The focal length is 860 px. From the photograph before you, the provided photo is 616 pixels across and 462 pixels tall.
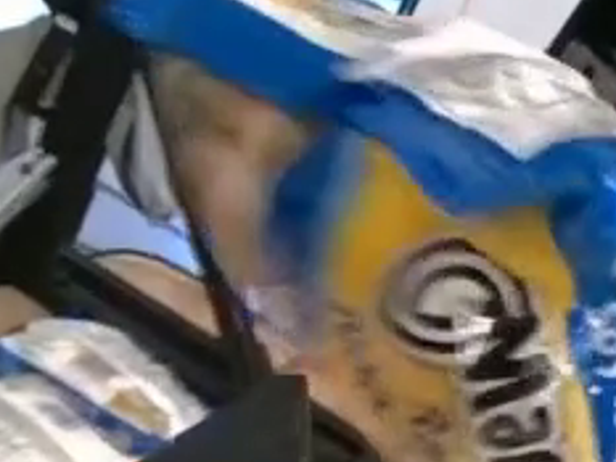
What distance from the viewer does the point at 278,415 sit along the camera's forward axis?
9.1cm

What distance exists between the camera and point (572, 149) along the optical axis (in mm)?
123

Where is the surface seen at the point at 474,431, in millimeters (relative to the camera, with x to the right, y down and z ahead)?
(28, 34, 142)

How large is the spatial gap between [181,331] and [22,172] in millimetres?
169

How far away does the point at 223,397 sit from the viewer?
64.3 cm

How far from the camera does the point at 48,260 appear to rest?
0.692 m

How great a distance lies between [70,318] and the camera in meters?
0.683

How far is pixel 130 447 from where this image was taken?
522mm

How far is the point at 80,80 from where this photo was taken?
0.664m

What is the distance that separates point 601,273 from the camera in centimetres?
12.9

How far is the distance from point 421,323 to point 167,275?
2.254 feet

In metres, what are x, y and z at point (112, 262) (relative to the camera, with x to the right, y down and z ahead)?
(-0.166, 0.028, 0.781)

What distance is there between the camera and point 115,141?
0.672m

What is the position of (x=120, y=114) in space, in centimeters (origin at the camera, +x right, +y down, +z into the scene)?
(-13.4, -8.5, 66.4)
